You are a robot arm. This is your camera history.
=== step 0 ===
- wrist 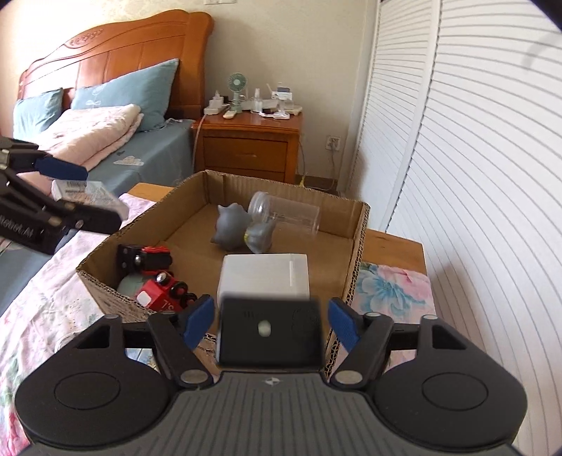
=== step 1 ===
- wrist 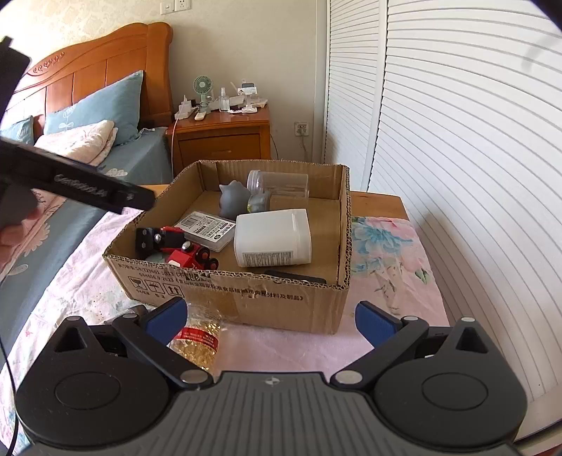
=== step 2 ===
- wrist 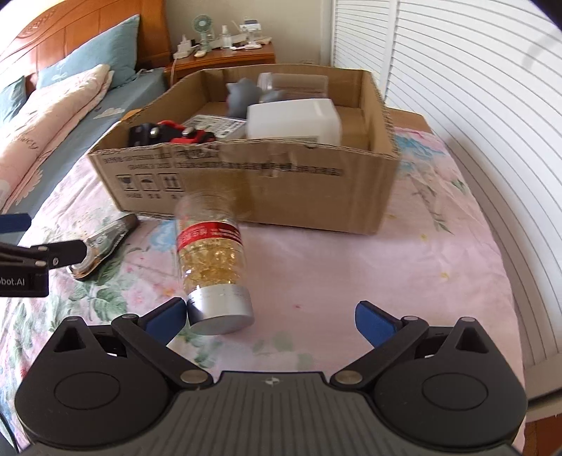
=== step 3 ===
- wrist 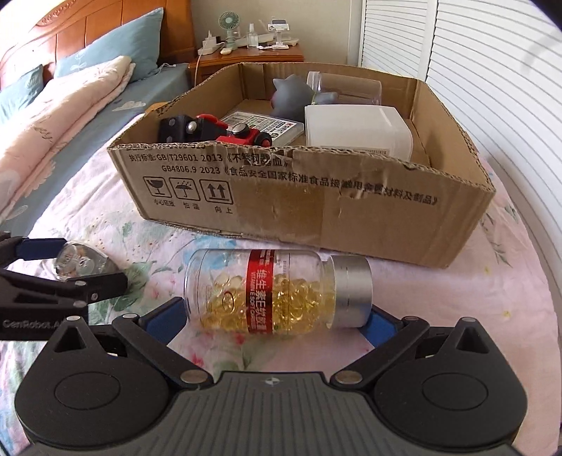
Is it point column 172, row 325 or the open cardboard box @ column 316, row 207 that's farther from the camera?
The open cardboard box @ column 316, row 207
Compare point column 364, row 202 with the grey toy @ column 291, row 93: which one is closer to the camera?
Point column 364, row 202
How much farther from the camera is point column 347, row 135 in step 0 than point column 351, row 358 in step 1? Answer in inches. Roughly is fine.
45 inches
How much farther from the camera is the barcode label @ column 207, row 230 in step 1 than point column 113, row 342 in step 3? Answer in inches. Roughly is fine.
10 inches
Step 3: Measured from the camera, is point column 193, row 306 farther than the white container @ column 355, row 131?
No
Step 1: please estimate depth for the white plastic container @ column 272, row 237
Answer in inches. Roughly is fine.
Approx. 11 inches
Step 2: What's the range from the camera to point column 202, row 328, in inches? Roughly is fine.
Approx. 5 inches
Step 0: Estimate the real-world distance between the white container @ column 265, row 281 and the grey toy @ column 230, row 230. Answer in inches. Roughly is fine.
Approx. 4 inches
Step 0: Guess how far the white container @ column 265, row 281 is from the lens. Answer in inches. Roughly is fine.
Approx. 9 inches
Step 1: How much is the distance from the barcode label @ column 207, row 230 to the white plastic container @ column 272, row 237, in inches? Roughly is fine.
Approx. 4 inches
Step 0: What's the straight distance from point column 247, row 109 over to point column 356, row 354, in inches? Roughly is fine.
Approx. 52 inches
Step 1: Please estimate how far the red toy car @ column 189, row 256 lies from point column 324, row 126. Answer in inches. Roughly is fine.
Approx. 54 inches
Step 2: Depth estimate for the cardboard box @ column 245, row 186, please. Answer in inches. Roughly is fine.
Approx. 7 inches
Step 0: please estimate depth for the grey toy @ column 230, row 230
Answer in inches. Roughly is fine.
Approx. 12 inches
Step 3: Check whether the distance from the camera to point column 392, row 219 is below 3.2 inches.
No
